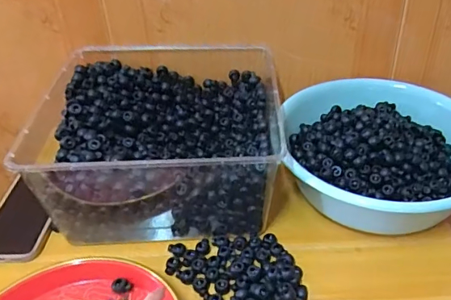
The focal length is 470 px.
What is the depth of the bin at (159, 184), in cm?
65.2
